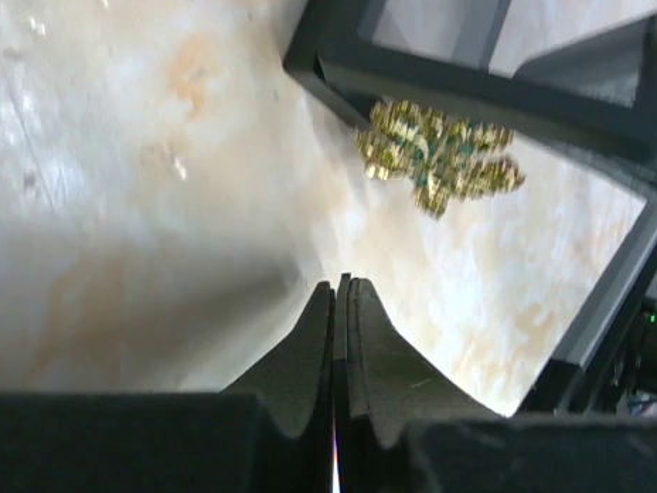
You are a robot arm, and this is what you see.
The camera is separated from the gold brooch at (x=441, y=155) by 14.6 cm.
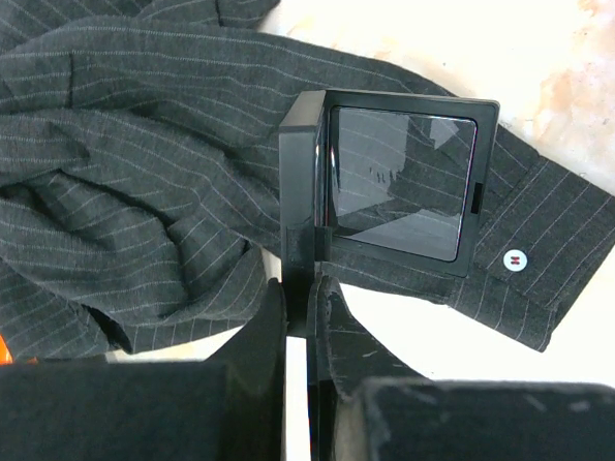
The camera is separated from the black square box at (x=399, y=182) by 17.5 cm.
